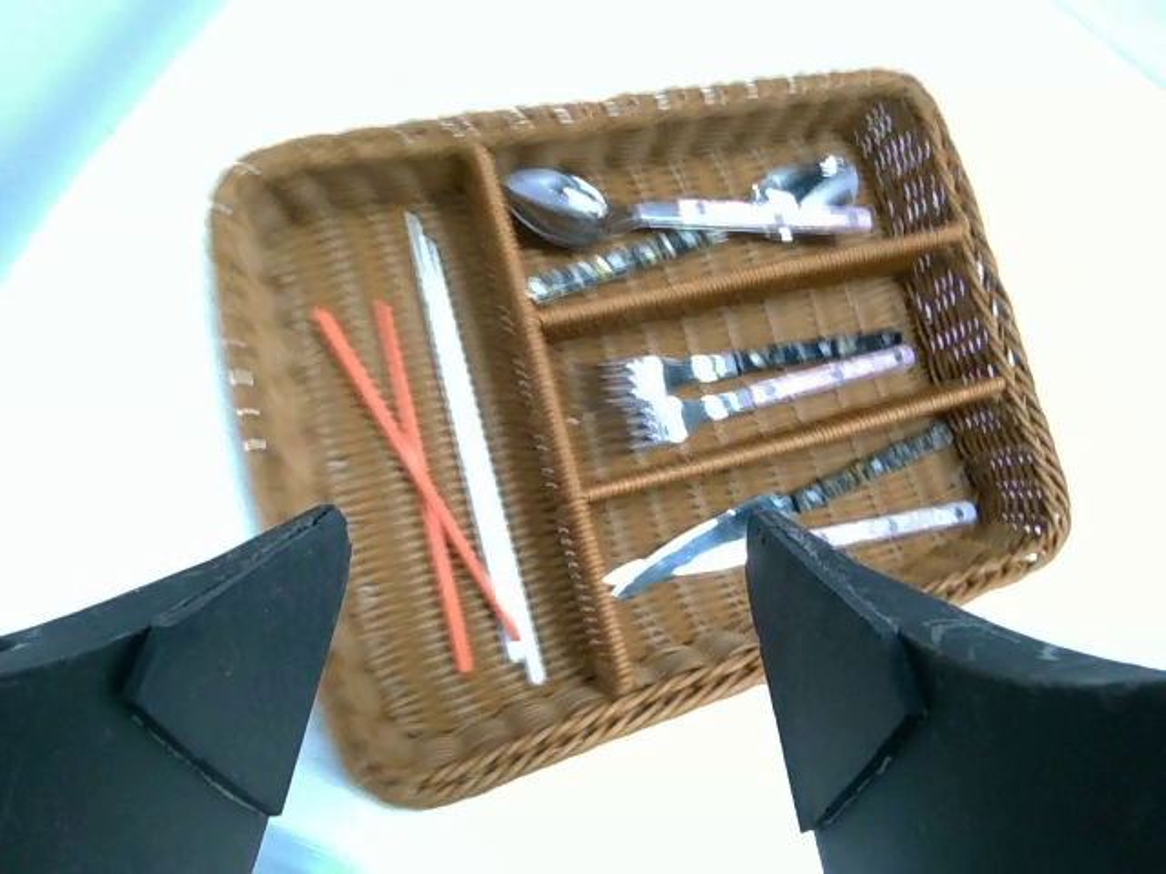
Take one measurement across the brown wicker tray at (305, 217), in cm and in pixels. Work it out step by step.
True size ≈ 28.9 cm
Edges: (534, 109), (730, 693)
Apparent size = √((730 − 534)² + (693 − 109)²) = 616 px
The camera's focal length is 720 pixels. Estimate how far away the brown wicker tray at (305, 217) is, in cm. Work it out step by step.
Distance = focal length × true size / apparent size = 720 × 28.9 / 616 = 33.8 cm
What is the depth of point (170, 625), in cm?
8.5
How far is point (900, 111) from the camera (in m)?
0.408
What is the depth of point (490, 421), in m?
0.369
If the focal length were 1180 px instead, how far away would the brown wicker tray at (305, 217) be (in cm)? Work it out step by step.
Distance = focal length × true size / apparent size = 1180 × 28.9 / 616 = 55.4 cm
